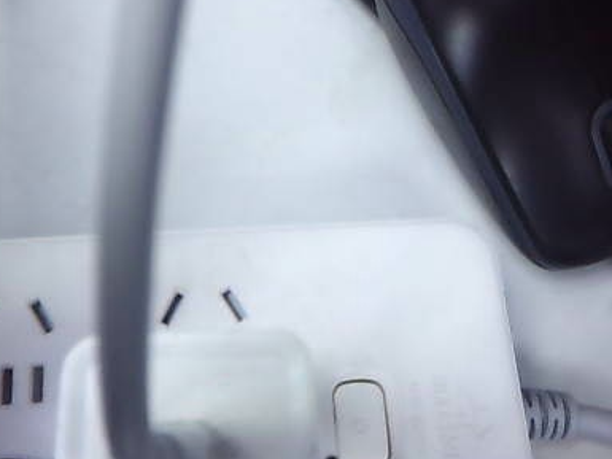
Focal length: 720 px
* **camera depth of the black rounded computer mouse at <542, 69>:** 17.4 centimeters
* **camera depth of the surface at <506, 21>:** 17.4 centimeters
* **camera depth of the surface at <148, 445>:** 8.0 centimeters
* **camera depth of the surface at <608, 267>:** 20.8 centimeters
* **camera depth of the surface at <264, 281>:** 16.5 centimeters
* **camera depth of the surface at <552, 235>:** 18.2 centimeters
